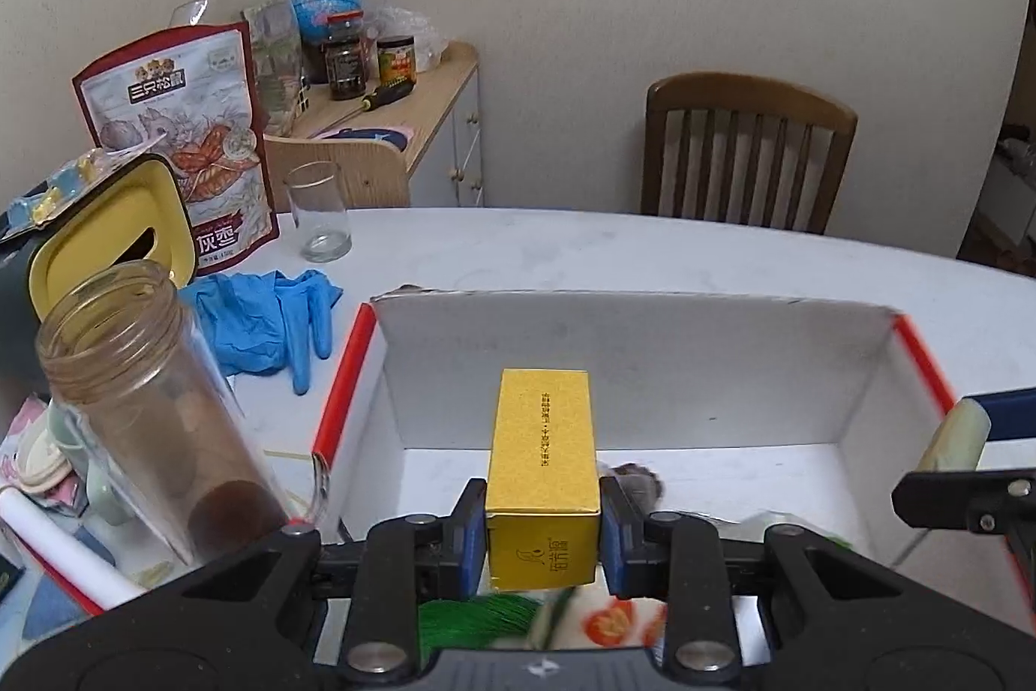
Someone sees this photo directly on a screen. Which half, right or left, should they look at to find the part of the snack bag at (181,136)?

Left

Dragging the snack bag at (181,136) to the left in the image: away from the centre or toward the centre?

Away from the centre

